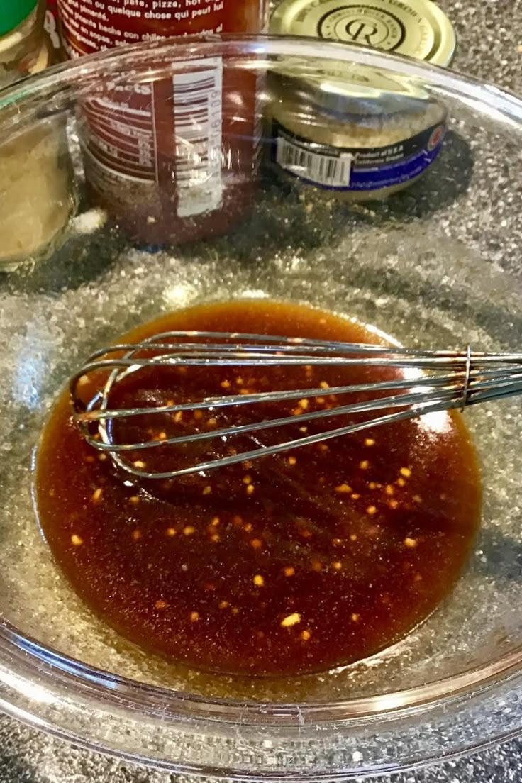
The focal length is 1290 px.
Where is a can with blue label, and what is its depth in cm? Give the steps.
Location: (352, 129)
Edges: (269, 117), (443, 142)
Apparent span = √((443 - 269)² + (142 - 117)²) = 176 px
Physical span ≈ 6.5 cm
Depth = focal length × physical span / apparent span = 1290 × 6.5 / 176 = 47.6 cm
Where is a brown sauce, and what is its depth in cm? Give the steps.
Location: (264, 517)
Edges: (38, 511), (476, 523)
Apparent span = √((476 - 38)² + (523 - 511)²) = 438 px
Physical span ≈ 15.0 cm
Depth = focal length × physical span / apparent span = 1290 × 15.0 / 438 = 44.2 cm
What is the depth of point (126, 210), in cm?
49.9
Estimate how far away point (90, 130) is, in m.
0.474
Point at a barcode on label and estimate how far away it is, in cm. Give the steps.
Location: (198, 135)
Edges: (197, 213), (201, 60)
Apparent span = √((201 - 197)² + (213 - 60)²) = 153 px
Physical span ≈ 5.7 cm
Depth = focal length × physical span / apparent span = 1290 × 5.7 / 153 = 48.1 cm
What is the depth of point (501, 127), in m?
0.480
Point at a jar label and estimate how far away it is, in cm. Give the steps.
Location: (356, 159)
Edges: (273, 161), (436, 157)
Apparent span = √((436 - 273)² + (161 - 157)²) = 163 px
Physical span ≈ 6.1 cm
Depth = focal length × physical span / apparent span = 1290 × 6.1 / 163 = 48.3 cm
